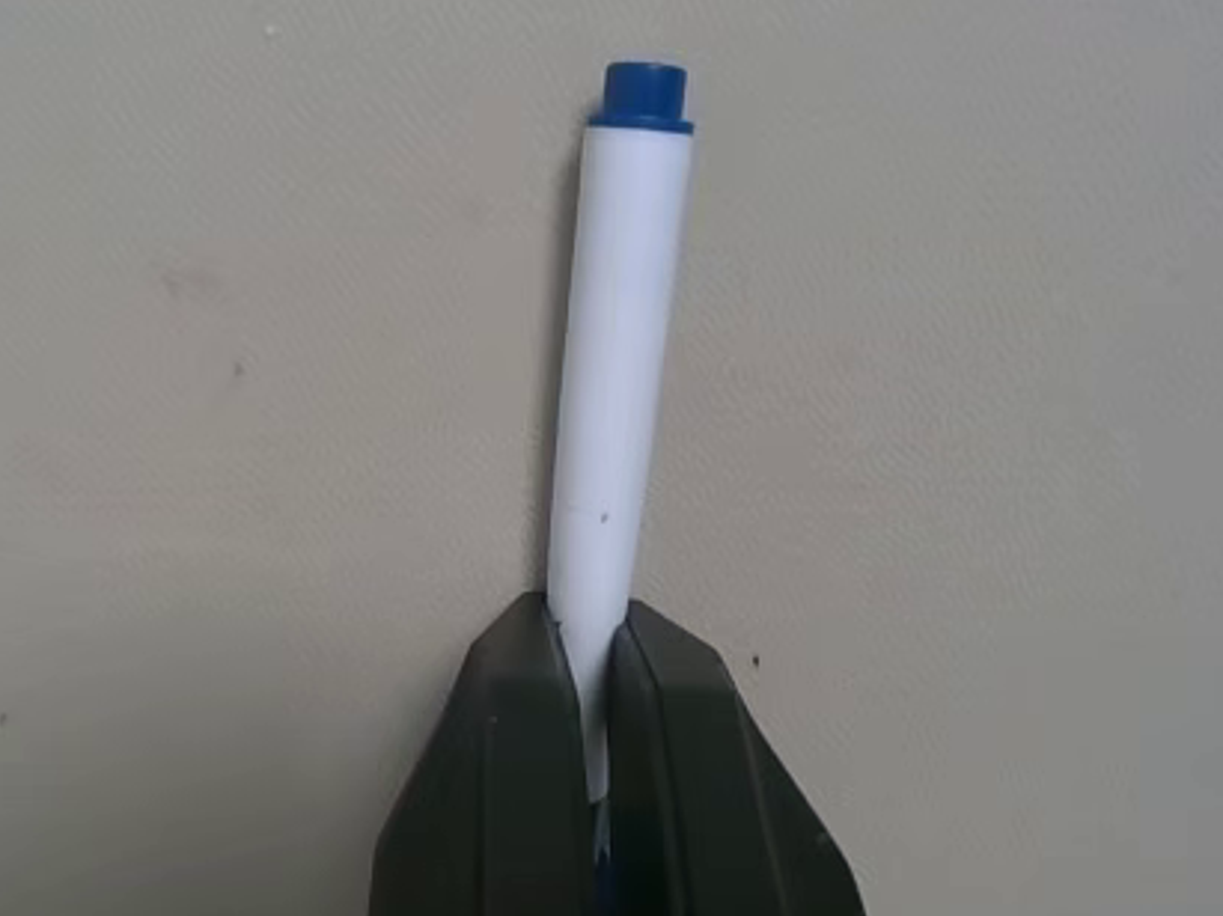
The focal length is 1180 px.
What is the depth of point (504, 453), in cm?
13.1
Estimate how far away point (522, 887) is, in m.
0.084
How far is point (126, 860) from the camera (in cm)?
14.5
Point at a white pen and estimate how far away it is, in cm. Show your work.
Pixel: (623, 364)
Edges: (554, 425), (652, 434)
Size in pixels = sqrt((652 - 554)^2 + (434 - 425)^2) = 98 px
True size: about 1.1 cm
Distance from the camera = focal length * true size / size in pixels = 1180 * 1.1 / 98 = 13.2 cm
